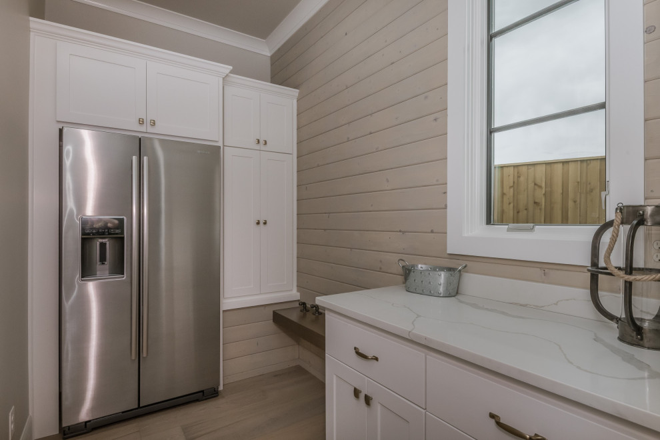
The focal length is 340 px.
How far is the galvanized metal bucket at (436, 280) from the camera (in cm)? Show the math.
Endpoints: (397, 260), (466, 266)
Actual size ≈ 31.5 cm
Apparent size = √((466 − 397)² + (266 − 260)²) = 69 px
Distance from the camera = focal length × actual size / apparent size = 340 × 31.5 / 69 = 155.2 cm
